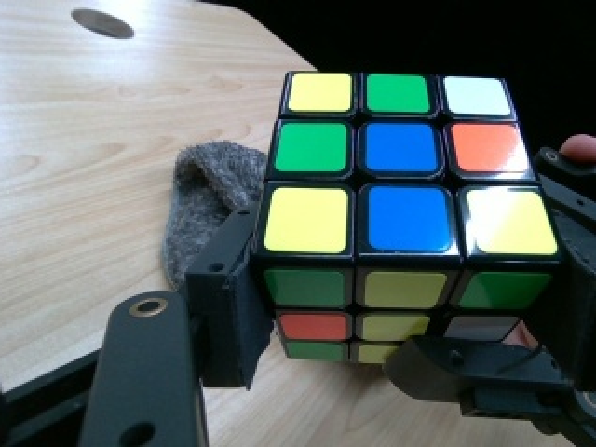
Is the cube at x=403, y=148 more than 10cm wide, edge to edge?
No.

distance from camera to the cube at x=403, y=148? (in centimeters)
Approx. 9.1cm.

